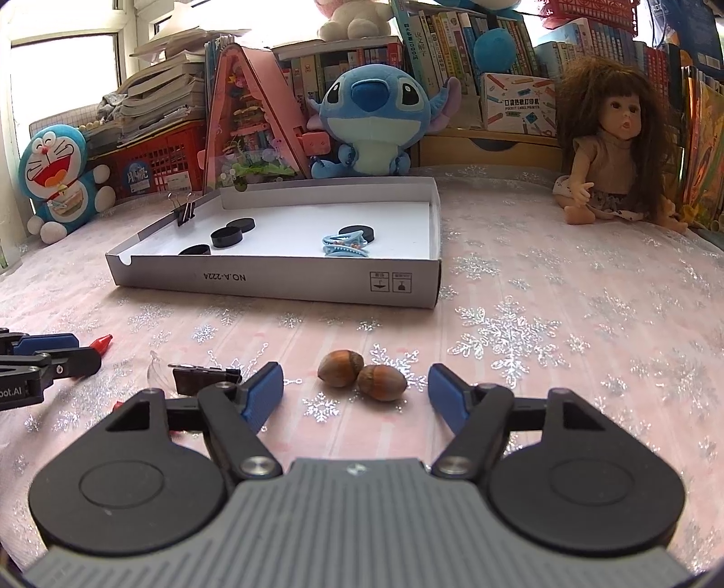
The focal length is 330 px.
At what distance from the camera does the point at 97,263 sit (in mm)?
336

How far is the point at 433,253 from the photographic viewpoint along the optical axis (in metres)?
0.239

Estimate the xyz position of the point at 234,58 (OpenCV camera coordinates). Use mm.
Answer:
(-170, -317, 363)

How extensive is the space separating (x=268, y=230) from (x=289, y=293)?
150 mm

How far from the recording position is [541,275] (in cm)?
24.5

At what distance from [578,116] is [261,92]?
0.426m

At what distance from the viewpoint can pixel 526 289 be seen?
0.230m

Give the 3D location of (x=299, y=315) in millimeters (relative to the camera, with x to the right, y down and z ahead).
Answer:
(-39, 18, 222)

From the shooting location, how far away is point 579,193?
322 mm

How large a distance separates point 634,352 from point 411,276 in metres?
0.159

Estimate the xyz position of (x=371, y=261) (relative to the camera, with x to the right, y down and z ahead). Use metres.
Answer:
(0.009, -0.016, 0.207)

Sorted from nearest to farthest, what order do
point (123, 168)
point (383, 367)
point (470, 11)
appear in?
point (383, 367) → point (470, 11) → point (123, 168)

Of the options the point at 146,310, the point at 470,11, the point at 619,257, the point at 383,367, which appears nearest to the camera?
the point at 383,367

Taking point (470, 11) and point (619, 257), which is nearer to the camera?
point (619, 257)

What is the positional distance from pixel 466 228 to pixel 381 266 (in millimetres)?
165

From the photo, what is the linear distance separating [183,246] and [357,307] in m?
0.234

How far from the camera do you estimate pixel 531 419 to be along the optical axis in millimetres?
81

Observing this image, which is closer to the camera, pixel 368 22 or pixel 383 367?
pixel 383 367

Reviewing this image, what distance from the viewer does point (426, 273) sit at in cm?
20.5

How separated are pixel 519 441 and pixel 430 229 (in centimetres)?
23.3

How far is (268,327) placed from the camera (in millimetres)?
213

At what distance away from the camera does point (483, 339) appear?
0.191 meters

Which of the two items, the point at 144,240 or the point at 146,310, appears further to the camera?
the point at 144,240
